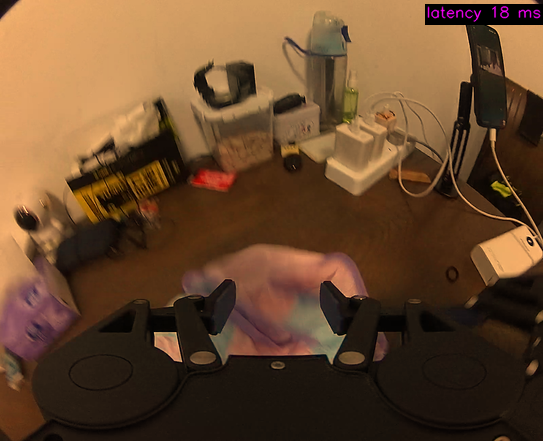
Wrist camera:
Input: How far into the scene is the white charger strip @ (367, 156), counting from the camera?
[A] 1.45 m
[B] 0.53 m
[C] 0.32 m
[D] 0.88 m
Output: C
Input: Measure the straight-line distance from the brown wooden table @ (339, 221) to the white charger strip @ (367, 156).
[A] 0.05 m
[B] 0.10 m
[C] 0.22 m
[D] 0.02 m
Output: B
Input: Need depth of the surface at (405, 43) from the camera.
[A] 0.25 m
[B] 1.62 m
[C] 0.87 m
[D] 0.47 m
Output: D
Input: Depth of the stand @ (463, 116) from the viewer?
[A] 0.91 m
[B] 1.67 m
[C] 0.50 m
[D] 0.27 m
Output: D
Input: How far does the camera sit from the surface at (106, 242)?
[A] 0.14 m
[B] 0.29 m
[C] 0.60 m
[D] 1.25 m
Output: B
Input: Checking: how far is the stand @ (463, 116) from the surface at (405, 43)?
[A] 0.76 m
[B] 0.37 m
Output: B
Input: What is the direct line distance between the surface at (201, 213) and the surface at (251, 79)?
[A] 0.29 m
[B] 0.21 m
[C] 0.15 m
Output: B
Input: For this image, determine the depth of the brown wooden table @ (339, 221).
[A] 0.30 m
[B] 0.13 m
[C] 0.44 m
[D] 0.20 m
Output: A
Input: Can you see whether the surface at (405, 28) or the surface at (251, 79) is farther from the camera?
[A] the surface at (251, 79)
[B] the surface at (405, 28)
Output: B
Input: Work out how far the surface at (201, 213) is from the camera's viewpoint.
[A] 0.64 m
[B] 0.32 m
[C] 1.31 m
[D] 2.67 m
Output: B
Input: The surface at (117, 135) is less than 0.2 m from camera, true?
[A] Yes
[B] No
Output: B
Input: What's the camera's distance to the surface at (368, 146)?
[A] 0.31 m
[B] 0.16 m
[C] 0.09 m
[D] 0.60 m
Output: A
